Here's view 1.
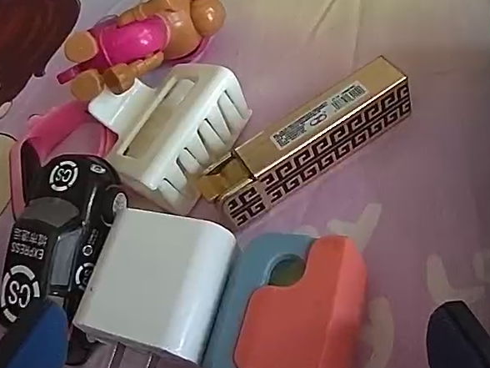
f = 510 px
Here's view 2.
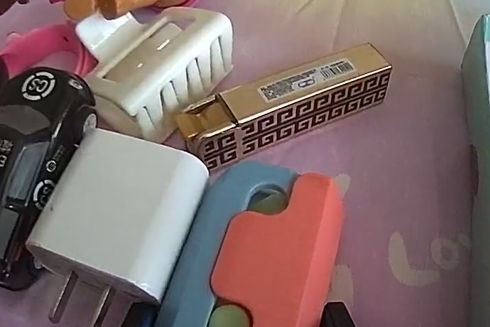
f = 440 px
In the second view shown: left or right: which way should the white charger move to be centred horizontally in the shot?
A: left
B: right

B

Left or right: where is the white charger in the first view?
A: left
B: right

A

